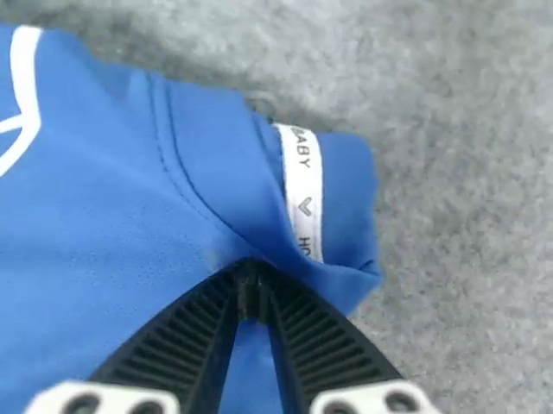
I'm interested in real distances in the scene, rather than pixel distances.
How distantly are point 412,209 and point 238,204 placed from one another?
0.061 meters

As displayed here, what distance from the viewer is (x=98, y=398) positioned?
7.0 centimetres

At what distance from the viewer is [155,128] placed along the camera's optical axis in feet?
0.332

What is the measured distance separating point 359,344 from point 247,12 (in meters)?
0.097

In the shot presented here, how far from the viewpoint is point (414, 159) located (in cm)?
12.8

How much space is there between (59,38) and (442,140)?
0.373 feet

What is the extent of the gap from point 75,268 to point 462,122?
5.04 inches

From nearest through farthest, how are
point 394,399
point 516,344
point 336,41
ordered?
1. point 394,399
2. point 336,41
3. point 516,344

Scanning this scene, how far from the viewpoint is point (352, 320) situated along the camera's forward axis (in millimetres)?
136

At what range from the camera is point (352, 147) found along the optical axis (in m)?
0.109

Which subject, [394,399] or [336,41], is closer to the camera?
[394,399]

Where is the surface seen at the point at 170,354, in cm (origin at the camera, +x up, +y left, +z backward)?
(-3.3, 2.6, -8.8)

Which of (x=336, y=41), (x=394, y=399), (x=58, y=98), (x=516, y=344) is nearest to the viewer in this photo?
(x=394, y=399)

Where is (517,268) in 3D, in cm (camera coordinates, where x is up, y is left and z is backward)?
(-2.2, -8.3, -14.0)

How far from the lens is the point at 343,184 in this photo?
0.355 ft

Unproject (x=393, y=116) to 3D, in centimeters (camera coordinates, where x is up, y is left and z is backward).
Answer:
(2.9, -3.5, -12.5)

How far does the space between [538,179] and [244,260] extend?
105 millimetres

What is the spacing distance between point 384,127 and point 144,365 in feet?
0.314

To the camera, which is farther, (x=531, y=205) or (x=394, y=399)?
(x=531, y=205)

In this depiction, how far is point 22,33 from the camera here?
0.303 feet

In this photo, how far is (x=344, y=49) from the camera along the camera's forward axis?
12.0cm

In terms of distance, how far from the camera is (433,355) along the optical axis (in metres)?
0.142
